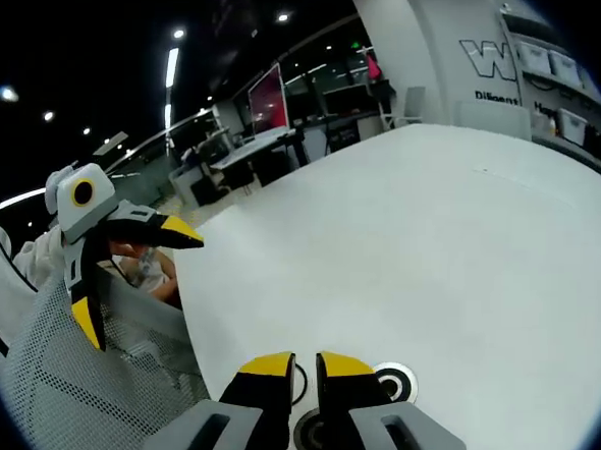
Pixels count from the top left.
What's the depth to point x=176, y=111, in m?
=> 3.66
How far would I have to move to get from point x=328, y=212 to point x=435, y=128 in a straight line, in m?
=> 0.80
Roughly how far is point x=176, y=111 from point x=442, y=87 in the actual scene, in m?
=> 4.73
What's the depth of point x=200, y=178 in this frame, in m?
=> 3.63
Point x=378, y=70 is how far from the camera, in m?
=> 1.82
